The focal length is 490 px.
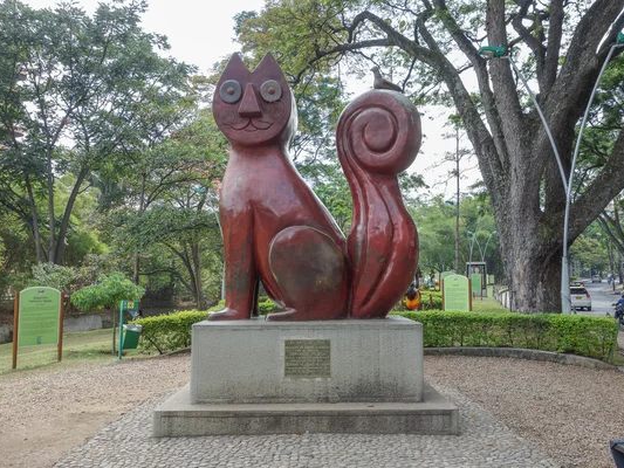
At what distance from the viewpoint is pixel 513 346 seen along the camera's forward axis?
10185 millimetres

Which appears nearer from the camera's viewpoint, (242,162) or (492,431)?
(492,431)

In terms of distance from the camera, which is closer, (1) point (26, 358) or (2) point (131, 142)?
(1) point (26, 358)

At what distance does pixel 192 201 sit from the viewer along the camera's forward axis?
74.4 feet

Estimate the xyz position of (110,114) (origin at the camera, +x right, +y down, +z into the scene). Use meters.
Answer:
(-8.22, -4.91, 20.11)

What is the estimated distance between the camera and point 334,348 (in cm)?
492

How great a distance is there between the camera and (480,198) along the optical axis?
1782 centimetres

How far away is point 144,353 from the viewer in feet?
36.9

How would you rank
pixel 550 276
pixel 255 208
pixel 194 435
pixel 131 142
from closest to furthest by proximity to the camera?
pixel 194 435 → pixel 255 208 → pixel 550 276 → pixel 131 142

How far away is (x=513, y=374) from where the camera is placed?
8.09 m

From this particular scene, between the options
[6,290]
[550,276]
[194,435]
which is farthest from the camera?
[6,290]

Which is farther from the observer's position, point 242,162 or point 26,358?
point 26,358

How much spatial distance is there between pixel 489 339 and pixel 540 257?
86.1 inches

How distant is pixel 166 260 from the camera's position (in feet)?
89.5

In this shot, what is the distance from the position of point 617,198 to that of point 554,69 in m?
17.4

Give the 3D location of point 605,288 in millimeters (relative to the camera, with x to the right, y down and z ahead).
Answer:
(35878, 6643, 58069)

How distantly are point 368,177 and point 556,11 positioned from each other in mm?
9141

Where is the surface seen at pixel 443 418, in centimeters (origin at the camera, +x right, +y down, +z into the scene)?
(125, 175, 457)

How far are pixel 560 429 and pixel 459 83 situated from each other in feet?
30.7

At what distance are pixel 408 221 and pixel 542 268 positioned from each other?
7.04 m

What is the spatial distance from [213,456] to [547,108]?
405 inches

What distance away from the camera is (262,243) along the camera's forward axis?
5392 millimetres

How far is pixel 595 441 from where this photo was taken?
4.72 meters
